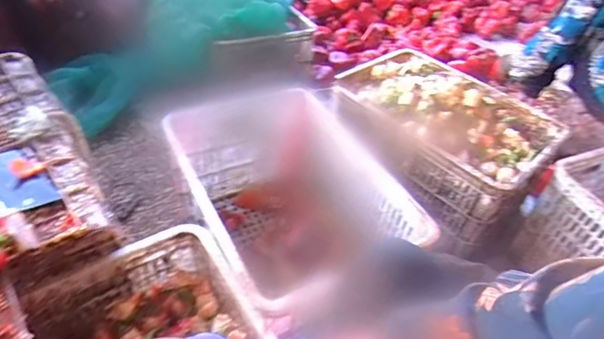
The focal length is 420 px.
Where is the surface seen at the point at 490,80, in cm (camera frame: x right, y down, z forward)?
(66.4, -31.5, 148.2)

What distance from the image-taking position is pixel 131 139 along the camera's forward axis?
4.120 feet

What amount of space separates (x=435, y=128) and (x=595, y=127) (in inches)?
20.41

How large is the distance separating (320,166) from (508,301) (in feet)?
2.263

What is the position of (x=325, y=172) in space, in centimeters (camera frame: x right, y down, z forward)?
(5.6, 0.7, 99.7)

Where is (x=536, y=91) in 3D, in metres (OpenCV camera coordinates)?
(0.843, -0.281, 1.511)

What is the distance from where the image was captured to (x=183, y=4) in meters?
1.221

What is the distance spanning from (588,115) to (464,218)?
556 mm

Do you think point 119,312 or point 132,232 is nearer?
point 119,312

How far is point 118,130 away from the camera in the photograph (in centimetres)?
130.2

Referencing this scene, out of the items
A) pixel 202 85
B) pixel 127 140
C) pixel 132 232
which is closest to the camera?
pixel 132 232

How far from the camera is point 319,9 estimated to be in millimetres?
1958

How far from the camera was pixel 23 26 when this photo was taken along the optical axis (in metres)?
1.446

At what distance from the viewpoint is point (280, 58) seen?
129.1 cm

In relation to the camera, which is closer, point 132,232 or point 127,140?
point 132,232

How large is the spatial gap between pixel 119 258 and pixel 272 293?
43.7 centimetres

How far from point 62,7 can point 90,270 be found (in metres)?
1.178

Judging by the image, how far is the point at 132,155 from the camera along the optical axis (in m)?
1.220

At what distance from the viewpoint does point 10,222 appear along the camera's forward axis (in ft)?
1.859

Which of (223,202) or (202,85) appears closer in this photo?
(223,202)

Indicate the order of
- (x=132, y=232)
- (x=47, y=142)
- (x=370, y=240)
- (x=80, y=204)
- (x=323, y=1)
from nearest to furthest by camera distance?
(x=80, y=204) → (x=47, y=142) → (x=370, y=240) → (x=132, y=232) → (x=323, y=1)

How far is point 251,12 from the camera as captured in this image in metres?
1.193

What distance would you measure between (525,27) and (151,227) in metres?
2.050
